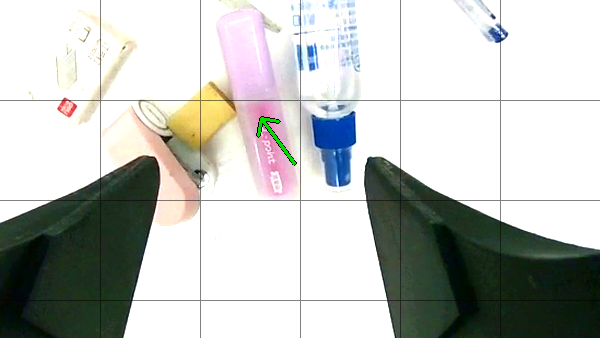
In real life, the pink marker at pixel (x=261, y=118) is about 11.8 cm long.
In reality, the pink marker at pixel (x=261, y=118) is 2.3 cm wide.
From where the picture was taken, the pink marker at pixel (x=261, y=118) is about 22.0 cm away.
